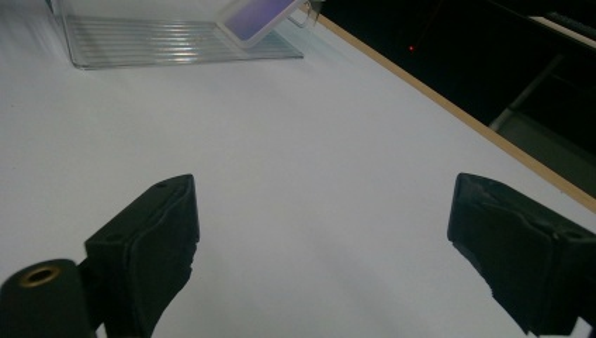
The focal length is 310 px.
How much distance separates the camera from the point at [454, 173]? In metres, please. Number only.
0.302
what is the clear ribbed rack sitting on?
the clear ribbed rack is on the white table.
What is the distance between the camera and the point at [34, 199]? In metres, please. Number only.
0.158
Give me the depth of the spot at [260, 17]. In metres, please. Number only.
0.351
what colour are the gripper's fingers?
black
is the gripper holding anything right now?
no, nothing
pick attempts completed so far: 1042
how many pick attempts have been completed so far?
1042 pick attempts have been completed so far.
